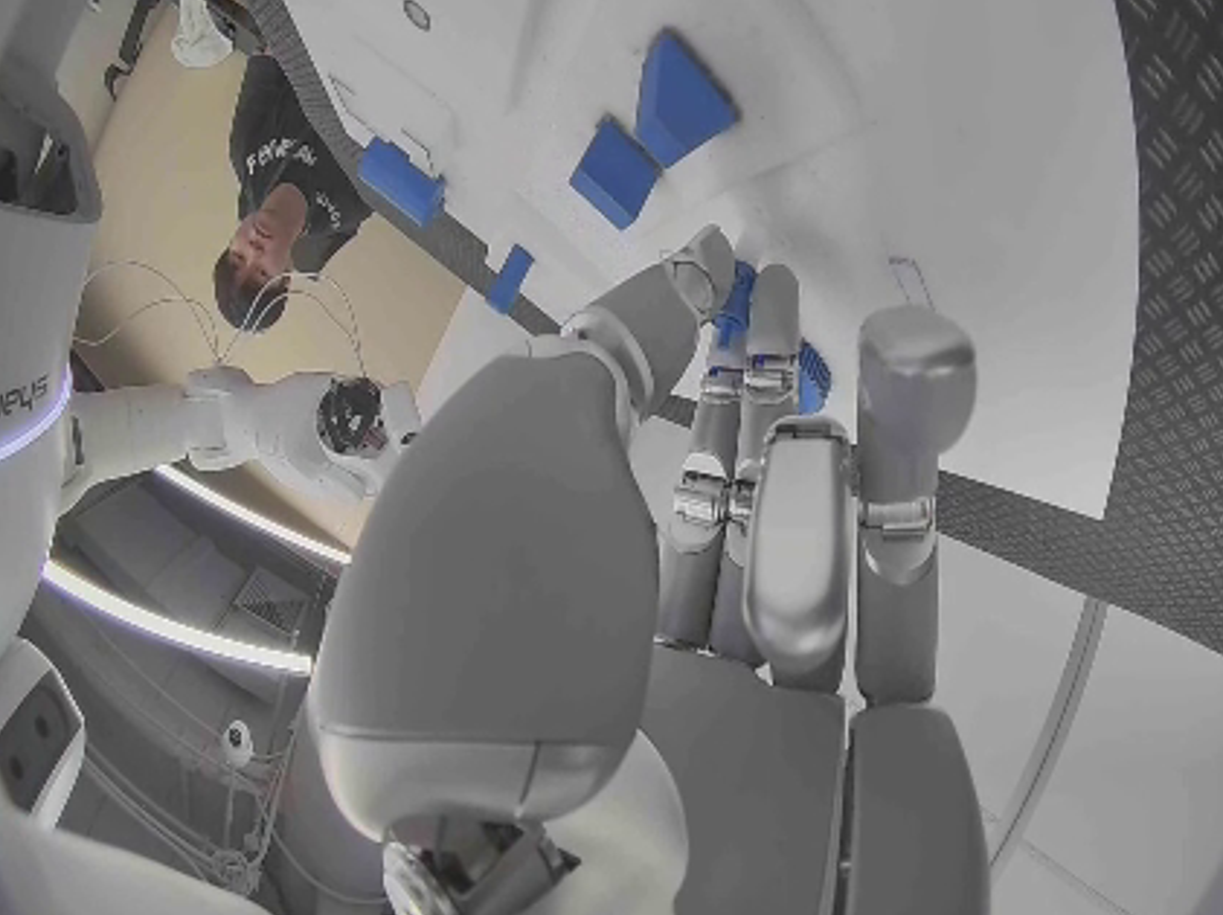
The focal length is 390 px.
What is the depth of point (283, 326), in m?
1.44
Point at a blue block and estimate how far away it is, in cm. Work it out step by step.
Pixel: (681, 106)
Opposite edges: (644, 68), (702, 141)
Apparent size = √((702 − 644)² + (141 − 68)²) = 93 px
True size ≈ 1.8 cm
Depth = focal length × true size / apparent size = 390 × 1.8 / 93 = 7.5 cm
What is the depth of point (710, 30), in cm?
6.3
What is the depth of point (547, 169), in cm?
15.7
